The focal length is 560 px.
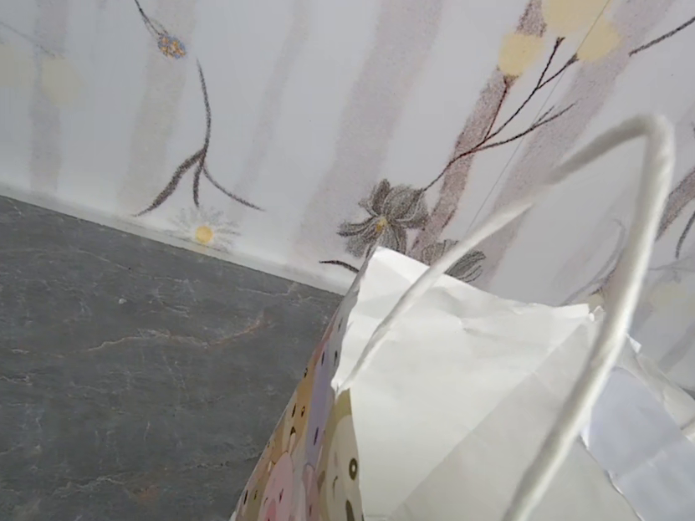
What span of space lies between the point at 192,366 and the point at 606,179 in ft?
1.572

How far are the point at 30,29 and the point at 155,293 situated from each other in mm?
237

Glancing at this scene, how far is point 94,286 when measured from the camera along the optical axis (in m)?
0.497

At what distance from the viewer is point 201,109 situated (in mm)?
554

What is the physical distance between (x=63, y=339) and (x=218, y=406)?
139 mm

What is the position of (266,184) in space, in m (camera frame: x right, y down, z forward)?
(-0.088, -0.072, 0.607)

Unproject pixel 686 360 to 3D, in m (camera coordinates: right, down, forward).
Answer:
(0.476, 0.139, 0.830)

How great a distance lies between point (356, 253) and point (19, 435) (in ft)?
1.323

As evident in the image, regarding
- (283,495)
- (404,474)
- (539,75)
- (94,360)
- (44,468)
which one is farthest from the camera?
(539,75)

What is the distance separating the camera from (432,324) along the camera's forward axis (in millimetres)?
243

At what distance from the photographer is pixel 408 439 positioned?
31.0cm

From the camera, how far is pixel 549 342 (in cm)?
26.5

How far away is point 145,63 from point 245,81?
91mm

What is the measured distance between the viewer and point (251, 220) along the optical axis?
2.056 feet

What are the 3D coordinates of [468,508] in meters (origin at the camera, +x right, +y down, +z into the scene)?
(0.070, 0.135, 0.317)

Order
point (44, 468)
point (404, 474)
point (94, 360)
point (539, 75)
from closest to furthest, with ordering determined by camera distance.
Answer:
point (404, 474) → point (44, 468) → point (94, 360) → point (539, 75)

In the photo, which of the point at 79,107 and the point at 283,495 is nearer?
the point at 283,495

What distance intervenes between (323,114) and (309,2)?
0.093 meters

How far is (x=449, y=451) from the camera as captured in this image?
0.324 metres

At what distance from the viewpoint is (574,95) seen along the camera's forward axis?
0.596m

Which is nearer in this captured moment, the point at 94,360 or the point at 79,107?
the point at 94,360

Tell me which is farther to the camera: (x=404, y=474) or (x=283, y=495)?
(x=404, y=474)

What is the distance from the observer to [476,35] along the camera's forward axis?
0.551m
